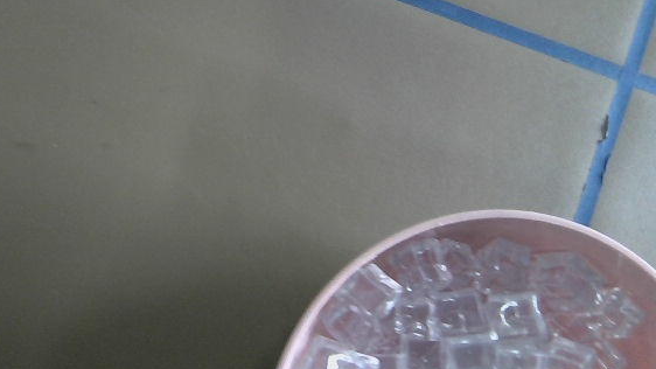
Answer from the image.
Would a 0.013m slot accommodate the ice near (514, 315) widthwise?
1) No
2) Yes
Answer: 1
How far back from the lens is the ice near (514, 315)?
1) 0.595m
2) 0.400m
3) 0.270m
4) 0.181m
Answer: 3
